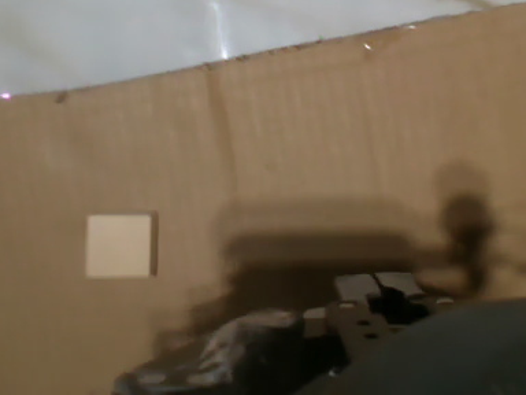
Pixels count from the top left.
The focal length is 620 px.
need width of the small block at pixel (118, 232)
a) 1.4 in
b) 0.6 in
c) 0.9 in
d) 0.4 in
a

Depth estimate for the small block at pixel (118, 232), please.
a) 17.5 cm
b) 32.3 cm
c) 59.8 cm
b

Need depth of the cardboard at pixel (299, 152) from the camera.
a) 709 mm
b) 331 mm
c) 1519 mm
b

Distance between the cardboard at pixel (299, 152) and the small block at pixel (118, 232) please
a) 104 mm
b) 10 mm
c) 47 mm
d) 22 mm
a

